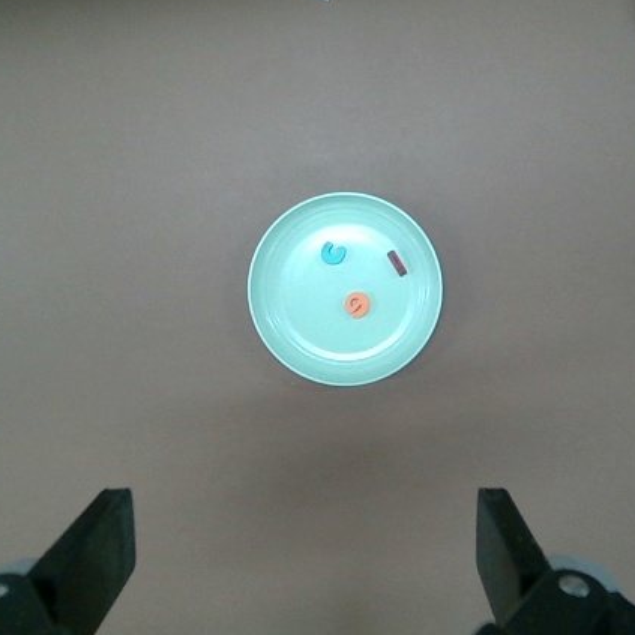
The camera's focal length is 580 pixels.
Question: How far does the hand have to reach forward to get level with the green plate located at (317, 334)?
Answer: Around 44.5cm

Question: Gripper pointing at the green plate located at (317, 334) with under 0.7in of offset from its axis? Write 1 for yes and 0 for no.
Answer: 0

